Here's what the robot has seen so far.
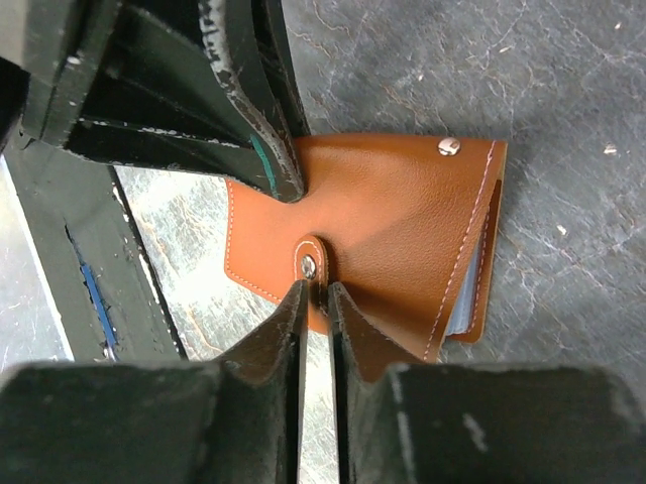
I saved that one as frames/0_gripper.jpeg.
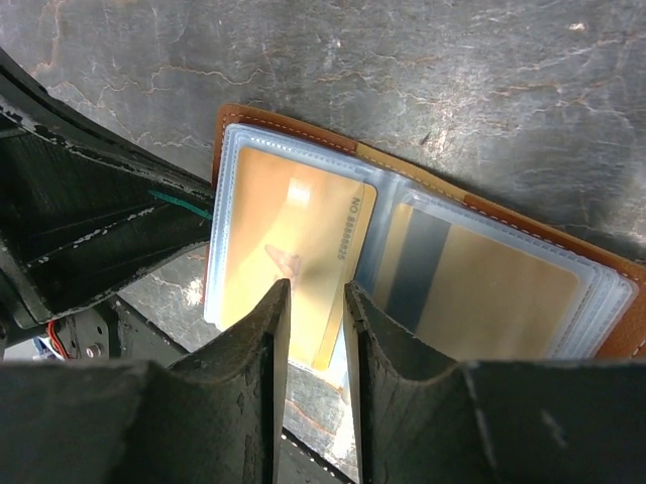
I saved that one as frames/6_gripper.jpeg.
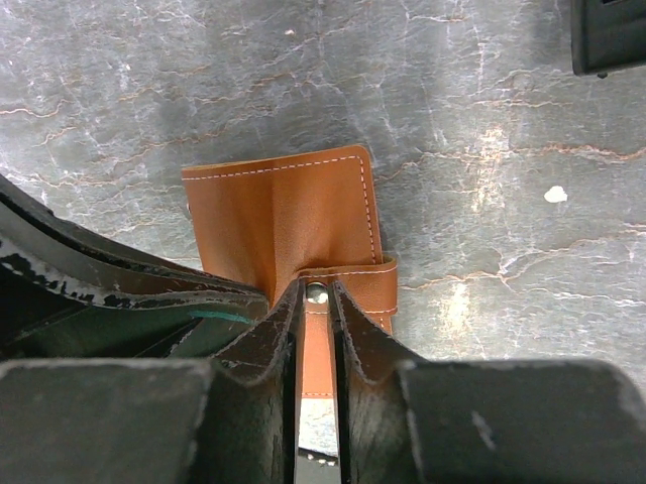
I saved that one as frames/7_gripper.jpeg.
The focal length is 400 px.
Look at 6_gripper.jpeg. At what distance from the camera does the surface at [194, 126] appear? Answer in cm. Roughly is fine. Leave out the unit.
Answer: 18
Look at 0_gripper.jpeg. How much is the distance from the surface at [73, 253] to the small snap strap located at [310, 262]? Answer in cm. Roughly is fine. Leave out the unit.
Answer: 21
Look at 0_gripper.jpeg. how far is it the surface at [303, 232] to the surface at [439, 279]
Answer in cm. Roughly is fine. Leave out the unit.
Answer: 6
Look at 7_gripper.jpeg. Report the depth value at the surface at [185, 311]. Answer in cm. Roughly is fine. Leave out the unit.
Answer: 12
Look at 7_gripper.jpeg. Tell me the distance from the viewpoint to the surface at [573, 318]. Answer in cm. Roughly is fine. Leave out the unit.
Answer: 15
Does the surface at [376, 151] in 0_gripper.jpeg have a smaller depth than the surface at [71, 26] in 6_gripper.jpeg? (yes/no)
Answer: yes
